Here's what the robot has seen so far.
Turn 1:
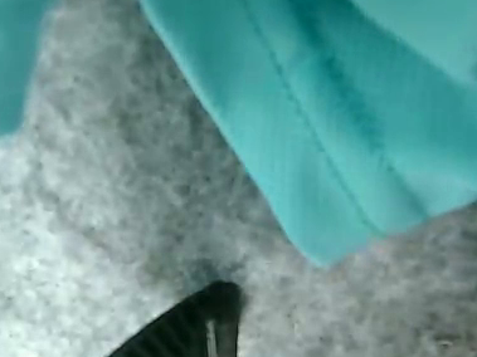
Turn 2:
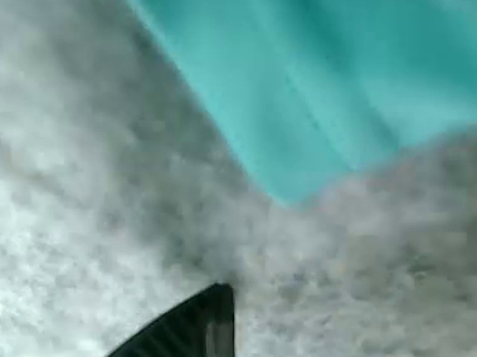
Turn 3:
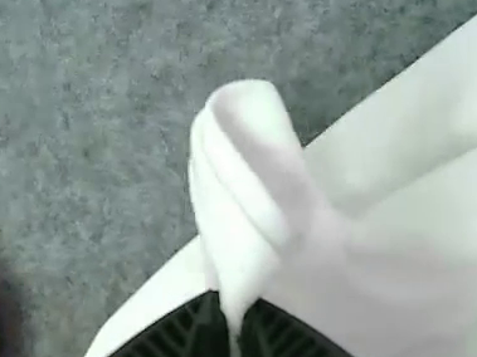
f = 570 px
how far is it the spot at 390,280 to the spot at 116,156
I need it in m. I'd say 0.122 m.
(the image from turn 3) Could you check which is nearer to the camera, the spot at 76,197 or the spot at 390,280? The closer one is the spot at 390,280.
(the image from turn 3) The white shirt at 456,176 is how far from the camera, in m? 0.168 m from the camera.
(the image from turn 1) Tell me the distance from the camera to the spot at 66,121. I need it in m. Close to 0.088 m.
